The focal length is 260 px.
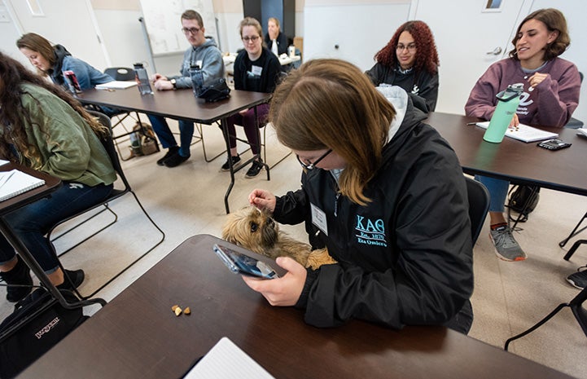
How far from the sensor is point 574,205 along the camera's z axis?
7.41 feet

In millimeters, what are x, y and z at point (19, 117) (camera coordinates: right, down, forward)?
(-1308, -343, 1254)

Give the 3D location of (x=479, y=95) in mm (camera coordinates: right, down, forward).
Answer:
(1405, -706, 1976)

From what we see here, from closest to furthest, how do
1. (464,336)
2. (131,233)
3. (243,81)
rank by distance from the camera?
1. (464,336)
2. (131,233)
3. (243,81)

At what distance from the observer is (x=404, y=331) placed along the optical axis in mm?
546

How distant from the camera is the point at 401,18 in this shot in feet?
11.9

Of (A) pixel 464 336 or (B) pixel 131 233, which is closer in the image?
(A) pixel 464 336

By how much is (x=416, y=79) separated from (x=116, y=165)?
2458 mm

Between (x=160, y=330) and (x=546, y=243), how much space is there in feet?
8.18

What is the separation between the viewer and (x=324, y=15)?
13.6ft

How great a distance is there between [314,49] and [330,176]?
171 inches

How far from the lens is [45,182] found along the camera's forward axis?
3.50 feet

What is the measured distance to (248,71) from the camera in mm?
2982

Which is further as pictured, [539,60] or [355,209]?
[539,60]

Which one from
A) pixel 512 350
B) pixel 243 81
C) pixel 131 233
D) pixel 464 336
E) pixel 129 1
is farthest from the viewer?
pixel 129 1

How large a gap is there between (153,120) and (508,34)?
4.28m

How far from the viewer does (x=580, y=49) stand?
2930 millimetres

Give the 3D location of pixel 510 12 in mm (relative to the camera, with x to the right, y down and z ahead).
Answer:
(2505, -2044, 3033)

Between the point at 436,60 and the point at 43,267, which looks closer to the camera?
the point at 43,267

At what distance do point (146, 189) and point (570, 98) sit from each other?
349cm

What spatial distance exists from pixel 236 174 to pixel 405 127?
8.02 ft

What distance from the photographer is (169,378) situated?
0.48 meters

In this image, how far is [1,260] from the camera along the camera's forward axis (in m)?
1.46
